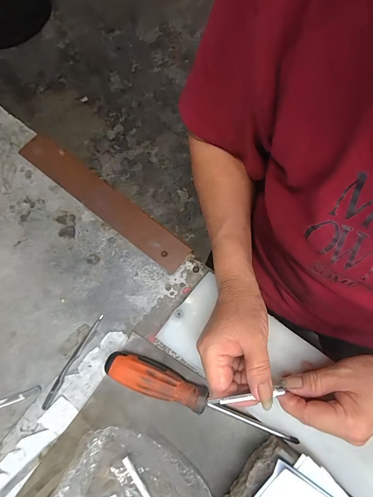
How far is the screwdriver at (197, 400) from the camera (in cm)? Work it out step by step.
Opposite edges: (105, 362), (298, 439)
Real size across the view ≈ 21.2 cm
Size in the image = √((298 - 105)² + (439 - 362)²) = 208 px
Focal length ≈ 290 px
Distance = focal length × real size / size in the image = 290 × 21.2 / 208 = 29.6 cm
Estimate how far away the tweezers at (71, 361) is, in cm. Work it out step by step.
Opposite edges: (100, 315), (43, 410)
Real size across the view ≈ 12.0 cm
Size in the image = √((100 - 43)² + (410 - 315)²) = 111 px
Distance = focal length × real size / size in the image = 290 × 12.0 / 111 = 31.4 cm
